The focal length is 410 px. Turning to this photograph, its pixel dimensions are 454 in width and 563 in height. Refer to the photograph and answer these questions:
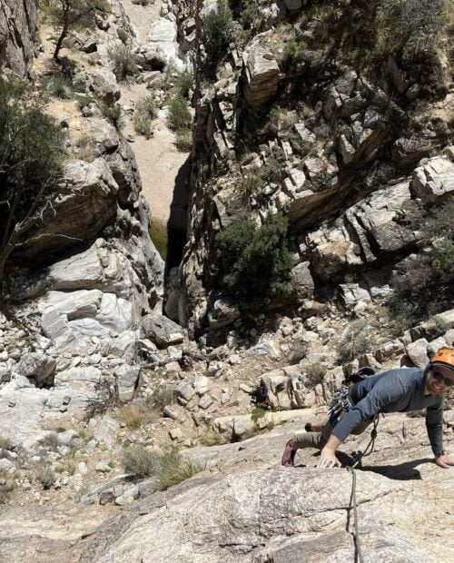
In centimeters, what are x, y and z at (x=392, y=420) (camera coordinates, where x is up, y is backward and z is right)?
(-173, -505, 206)

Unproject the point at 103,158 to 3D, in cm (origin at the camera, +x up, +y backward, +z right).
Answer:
(388, -1283, -391)

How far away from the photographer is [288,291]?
1023 centimetres

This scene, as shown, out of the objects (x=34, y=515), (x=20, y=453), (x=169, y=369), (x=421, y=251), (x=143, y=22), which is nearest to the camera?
(x=34, y=515)

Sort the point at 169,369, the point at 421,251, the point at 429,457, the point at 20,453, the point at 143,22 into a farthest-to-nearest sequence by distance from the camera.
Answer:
1. the point at 143,22
2. the point at 169,369
3. the point at 421,251
4. the point at 20,453
5. the point at 429,457

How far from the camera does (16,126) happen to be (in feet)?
35.5

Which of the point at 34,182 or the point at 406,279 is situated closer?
the point at 406,279

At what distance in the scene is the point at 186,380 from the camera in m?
10.2

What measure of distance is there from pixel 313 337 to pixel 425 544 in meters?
7.02

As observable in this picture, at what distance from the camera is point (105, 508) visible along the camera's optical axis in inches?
213

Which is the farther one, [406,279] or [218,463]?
[406,279]

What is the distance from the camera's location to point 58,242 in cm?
1205

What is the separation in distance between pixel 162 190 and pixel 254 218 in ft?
27.3

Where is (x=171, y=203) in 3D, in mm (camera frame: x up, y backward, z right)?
(3376, -17703, -2428)

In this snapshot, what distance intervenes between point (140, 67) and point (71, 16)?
6.16 meters

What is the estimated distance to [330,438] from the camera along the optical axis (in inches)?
129

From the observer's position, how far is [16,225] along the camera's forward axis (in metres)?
10.9

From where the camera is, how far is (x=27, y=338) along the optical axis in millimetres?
10430

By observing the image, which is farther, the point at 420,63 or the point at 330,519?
the point at 420,63

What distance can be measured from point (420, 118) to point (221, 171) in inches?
221

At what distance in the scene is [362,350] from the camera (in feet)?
26.4

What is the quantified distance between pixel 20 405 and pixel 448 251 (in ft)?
30.5

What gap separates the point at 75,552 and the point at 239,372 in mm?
5949
